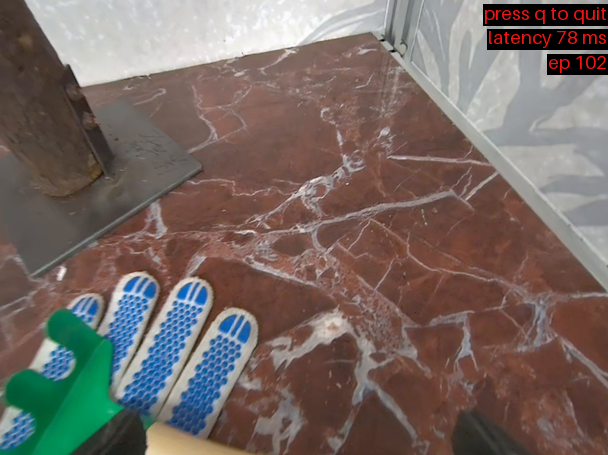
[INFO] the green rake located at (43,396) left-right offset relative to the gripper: Left 125 mm
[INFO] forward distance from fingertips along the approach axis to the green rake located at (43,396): 47 mm
